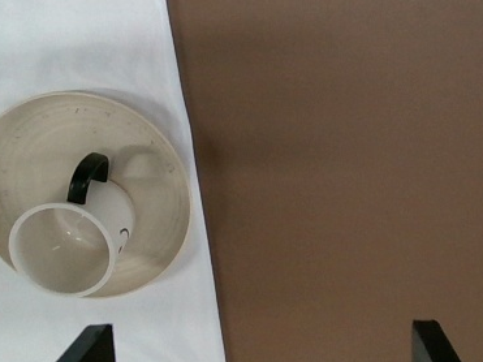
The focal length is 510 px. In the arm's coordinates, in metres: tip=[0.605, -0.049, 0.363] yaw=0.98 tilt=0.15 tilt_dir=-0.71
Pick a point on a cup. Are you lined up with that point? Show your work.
Cup: at (67, 244)
Where the gripper would land: (289, 112)
Offset right in the picture ~ -0.240 m
Offset up in the picture ~ -0.137 m
Picture right, in the arm's axes = (cos(yaw), sin(yaw)) = (cos(0.98), sin(0.98)) = (0.557, 0.830)
Picture up, in the arm's axes = (-sin(yaw), cos(yaw)) = (-0.830, 0.557)
Move = offset right * picture right + offset up * picture up = -0.240 * (0.557, 0.830) + (-0.137) * (-0.830, 0.557) = (-0.020, -0.276) m
Target = tip + move = (0.605, -0.049) + (-0.020, -0.276) = (0.585, -0.325) m
Distance to move = sqrt((-0.020)**2 + (-0.276)**2) = 0.277 m
Lined up (within 0.02 m)? 0.277 >= 0.02, so no
